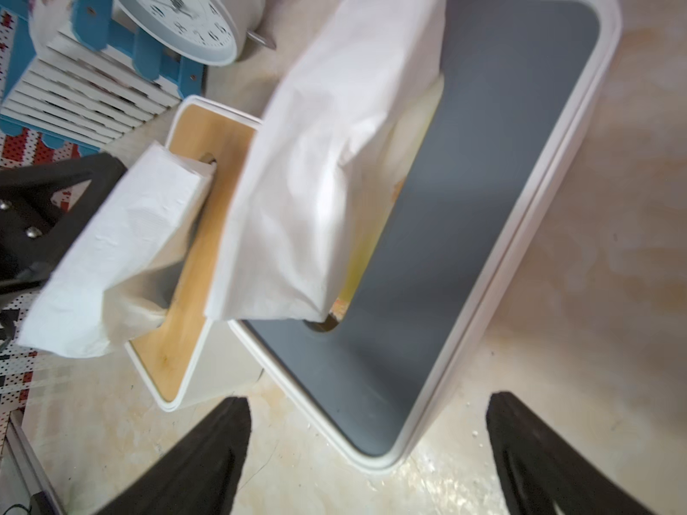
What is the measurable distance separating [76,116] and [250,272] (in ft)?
1.534

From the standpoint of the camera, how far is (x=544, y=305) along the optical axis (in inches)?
5.11

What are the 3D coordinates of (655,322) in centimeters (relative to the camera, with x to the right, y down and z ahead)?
(12.7, 2.5, 10.8)

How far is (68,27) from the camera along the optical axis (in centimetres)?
25.9

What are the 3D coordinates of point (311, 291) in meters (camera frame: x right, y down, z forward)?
(-0.011, 0.011, 0.102)

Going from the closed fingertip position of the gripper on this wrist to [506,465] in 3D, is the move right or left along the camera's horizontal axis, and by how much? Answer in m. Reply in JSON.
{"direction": "right", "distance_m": 0.041}

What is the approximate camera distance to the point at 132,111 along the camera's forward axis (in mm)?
372

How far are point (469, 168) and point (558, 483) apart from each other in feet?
0.277

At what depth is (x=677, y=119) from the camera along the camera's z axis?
11.0 cm

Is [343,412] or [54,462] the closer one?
[343,412]

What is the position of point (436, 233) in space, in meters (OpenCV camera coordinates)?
(0.034, -0.008, 0.102)

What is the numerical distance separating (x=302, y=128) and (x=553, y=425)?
0.155 meters

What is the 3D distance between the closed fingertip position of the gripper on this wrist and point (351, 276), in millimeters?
49

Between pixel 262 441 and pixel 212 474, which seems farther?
pixel 262 441

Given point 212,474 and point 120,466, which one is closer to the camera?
point 212,474

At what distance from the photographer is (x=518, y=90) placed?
0.092 meters

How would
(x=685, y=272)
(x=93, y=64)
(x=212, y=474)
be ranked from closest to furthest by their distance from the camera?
(x=212, y=474), (x=685, y=272), (x=93, y=64)

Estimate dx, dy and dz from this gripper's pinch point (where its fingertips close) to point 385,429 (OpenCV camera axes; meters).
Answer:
(0.008, 0.009, 0.010)

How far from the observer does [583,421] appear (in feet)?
0.387

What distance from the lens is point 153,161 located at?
0.155 meters

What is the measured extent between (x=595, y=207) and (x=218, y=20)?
11.76 inches

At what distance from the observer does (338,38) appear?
0.299 feet

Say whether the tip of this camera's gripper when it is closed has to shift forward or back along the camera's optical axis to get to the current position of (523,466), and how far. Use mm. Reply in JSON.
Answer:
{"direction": "back", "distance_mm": 19}

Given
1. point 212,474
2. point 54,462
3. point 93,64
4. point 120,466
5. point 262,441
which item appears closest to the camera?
point 212,474

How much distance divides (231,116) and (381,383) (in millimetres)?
170

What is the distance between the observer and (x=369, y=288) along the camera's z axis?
0.115 m

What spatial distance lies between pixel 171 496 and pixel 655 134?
20.1 centimetres
